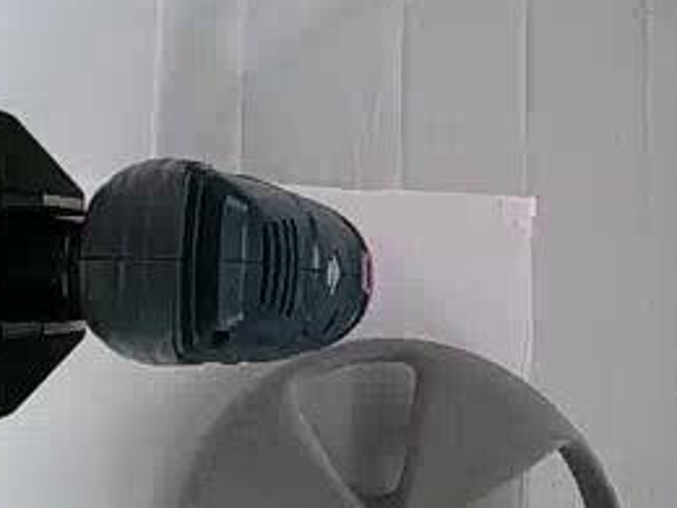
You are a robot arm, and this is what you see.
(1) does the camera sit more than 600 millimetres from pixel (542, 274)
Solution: Yep.
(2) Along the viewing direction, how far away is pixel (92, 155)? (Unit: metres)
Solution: It's 0.898 metres away.
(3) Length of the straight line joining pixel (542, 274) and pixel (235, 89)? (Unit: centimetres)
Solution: Straight line: 64.7 centimetres.
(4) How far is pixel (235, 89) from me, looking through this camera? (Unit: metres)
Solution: Depth: 0.980 metres.
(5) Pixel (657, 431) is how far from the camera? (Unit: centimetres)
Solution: Roughly 106.8 centimetres from the viewpoint.
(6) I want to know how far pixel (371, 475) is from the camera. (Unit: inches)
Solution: Approximately 15.5 inches.
